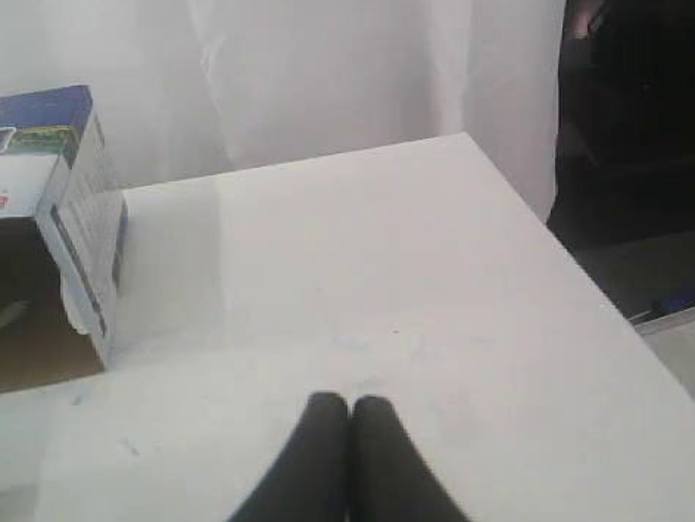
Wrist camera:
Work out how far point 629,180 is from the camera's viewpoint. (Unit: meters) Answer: 2.119m
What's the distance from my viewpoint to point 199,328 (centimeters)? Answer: 55.6cm
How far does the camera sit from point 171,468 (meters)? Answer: 0.440m
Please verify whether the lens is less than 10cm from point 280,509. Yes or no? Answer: yes
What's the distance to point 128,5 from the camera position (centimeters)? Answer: 73.4cm
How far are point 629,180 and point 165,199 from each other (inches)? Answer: 67.4in
